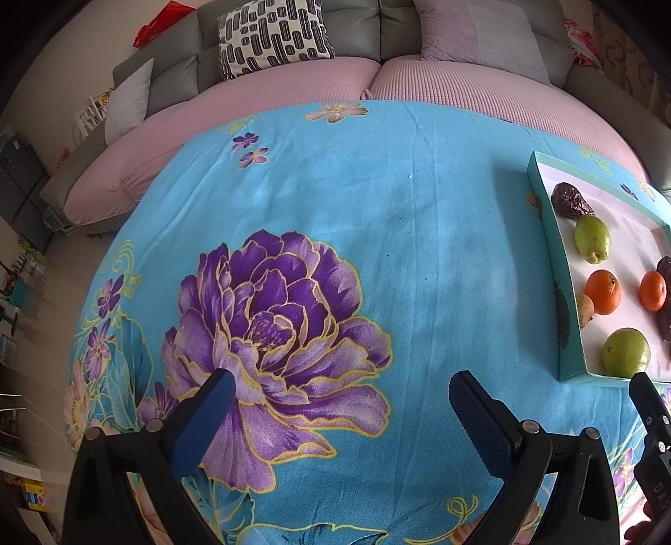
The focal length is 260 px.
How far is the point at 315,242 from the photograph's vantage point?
19.6cm

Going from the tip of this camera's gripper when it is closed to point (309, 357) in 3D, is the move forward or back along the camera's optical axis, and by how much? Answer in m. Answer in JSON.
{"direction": "forward", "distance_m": 0.029}

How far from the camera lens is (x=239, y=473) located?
12.4 cm

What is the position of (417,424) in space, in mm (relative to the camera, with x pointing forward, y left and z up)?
(131, -44, -74)

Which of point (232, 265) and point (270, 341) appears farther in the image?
point (232, 265)

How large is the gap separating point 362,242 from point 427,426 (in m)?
0.136

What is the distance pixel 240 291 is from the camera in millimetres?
184

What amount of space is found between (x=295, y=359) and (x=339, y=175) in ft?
0.584

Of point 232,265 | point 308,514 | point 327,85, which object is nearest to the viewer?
point 308,514

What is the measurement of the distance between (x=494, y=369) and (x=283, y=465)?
142 millimetres

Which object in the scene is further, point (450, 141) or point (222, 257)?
point (450, 141)

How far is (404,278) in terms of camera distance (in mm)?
173

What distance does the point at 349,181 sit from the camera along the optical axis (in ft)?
0.745

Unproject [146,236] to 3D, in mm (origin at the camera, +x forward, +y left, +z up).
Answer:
(233, 226, 69)

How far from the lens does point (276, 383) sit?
15.2 centimetres

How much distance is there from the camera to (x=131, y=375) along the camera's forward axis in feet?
0.538

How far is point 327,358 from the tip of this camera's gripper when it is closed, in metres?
0.029

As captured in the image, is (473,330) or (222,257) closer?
(473,330)

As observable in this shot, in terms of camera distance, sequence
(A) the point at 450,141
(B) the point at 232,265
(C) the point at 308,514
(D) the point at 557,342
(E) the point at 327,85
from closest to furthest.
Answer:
1. (C) the point at 308,514
2. (D) the point at 557,342
3. (B) the point at 232,265
4. (A) the point at 450,141
5. (E) the point at 327,85

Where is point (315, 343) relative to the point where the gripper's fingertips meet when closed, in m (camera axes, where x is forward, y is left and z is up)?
(0.033, 0.016, 0.004)

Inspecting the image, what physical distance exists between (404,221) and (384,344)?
0.332 feet

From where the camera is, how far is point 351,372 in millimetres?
152

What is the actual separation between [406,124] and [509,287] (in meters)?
0.239

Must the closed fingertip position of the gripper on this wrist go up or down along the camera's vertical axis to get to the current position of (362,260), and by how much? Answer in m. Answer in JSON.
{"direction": "up", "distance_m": 0.060}

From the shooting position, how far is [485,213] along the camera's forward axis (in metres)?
0.191

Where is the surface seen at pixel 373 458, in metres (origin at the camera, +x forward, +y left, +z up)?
(0.125, -0.019, -0.093)

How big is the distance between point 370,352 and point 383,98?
456mm
